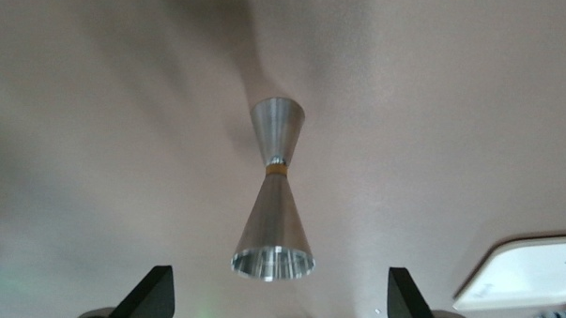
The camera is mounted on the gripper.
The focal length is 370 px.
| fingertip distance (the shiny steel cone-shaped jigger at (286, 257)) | 4.8 cm |
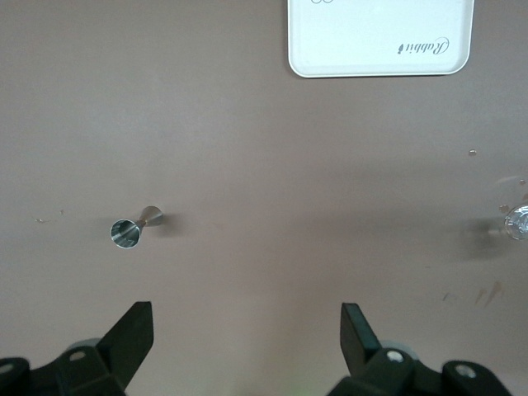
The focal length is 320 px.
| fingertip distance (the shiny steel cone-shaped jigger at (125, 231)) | 41.4 cm |
